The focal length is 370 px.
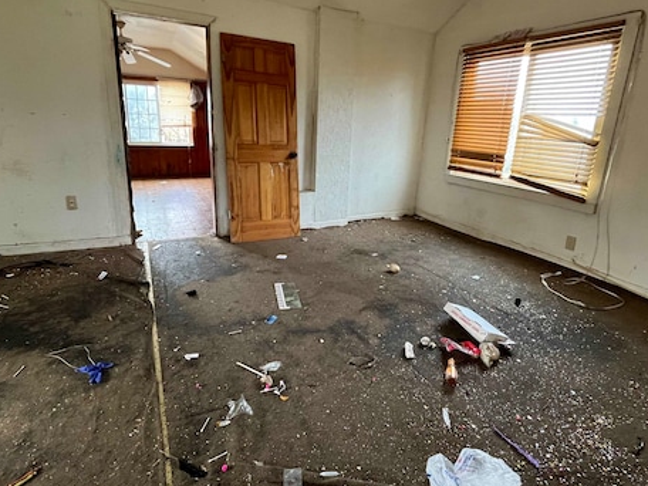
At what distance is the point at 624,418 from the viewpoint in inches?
68.2

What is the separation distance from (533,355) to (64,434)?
237 cm

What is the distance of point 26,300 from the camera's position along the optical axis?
8.59 feet

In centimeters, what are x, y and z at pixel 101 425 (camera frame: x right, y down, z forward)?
(-94, 76, 164)

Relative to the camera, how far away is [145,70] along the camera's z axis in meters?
7.29

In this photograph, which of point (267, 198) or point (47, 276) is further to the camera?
point (267, 198)

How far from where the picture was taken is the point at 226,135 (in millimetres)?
3653

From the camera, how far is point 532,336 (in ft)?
7.76

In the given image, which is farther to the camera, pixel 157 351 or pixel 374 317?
pixel 374 317

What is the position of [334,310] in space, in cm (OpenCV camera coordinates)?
(8, 46, 260)

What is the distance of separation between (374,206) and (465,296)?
2258 millimetres

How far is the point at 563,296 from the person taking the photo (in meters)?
2.91

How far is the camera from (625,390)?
75.5 inches

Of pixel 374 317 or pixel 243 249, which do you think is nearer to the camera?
pixel 374 317

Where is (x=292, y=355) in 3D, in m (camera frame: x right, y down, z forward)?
(-0.17, 0.62, 2.11)

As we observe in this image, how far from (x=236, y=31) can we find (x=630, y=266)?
4104mm

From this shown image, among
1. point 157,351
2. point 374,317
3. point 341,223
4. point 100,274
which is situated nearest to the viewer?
point 157,351

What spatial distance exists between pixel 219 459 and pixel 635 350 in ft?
8.02

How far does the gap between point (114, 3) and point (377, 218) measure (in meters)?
3.56

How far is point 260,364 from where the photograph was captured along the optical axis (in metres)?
2.04

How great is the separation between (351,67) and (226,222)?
223 cm

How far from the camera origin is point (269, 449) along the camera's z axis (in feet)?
5.04

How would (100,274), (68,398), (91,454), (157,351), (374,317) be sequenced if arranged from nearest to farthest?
(91,454)
(68,398)
(157,351)
(374,317)
(100,274)
